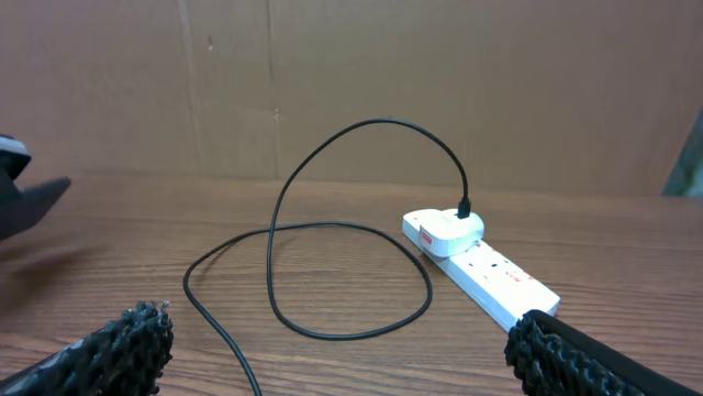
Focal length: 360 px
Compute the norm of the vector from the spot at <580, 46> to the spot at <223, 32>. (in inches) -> about 21.2 inches
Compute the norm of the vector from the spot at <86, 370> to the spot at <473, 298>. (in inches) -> about 13.9 inches
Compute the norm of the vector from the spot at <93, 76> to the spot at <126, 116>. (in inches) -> about 3.1 inches
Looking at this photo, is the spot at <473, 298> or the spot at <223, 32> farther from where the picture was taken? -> the spot at <223, 32>
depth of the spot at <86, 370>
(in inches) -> about 2.6 inches
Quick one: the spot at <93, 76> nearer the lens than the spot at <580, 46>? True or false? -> false
